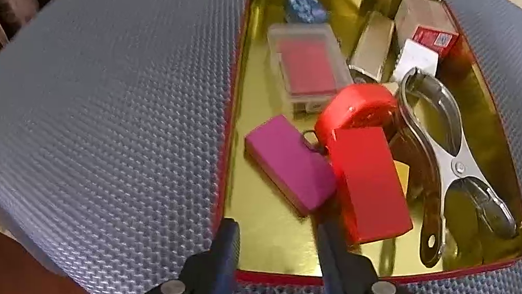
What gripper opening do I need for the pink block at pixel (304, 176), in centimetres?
The pink block at pixel (304, 176): about 2.9 centimetres.

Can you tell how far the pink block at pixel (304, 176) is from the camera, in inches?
7.2 inches or so.

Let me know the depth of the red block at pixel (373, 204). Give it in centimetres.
About 15.1 centimetres.

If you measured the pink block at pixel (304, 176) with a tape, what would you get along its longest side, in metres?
Probably 0.060 metres.

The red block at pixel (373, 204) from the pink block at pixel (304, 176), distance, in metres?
It's about 0.047 metres.

